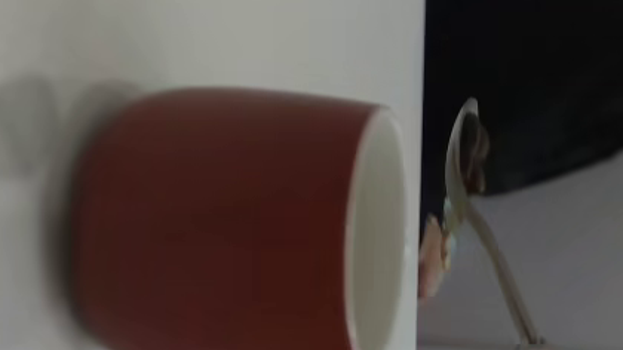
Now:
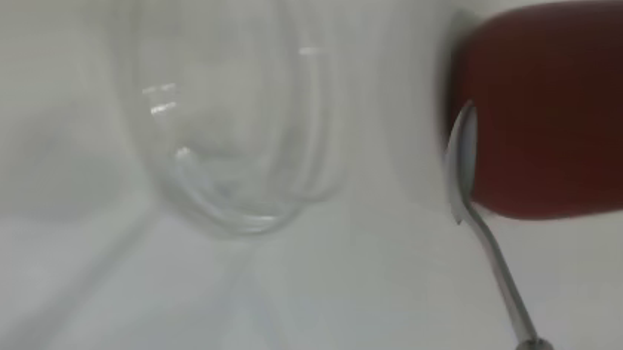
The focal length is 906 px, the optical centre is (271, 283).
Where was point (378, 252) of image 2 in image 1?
out of view
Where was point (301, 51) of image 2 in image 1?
out of view
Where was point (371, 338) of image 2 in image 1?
out of view
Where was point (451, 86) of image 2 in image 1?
[74, 201]
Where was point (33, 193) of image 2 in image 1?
out of view
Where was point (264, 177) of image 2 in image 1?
out of view
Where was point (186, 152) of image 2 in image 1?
out of view
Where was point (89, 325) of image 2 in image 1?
out of view
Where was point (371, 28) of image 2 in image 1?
out of view
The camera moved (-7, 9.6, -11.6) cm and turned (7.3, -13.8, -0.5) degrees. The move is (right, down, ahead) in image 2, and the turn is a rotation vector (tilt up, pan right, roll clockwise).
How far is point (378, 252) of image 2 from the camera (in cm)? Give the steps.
Same point in image 1: out of view, so can't triangulate
Depth ~ 34.8 cm
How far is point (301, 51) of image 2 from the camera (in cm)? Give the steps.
Same point in image 1: out of view, so can't triangulate
Depth ~ 30.2 cm
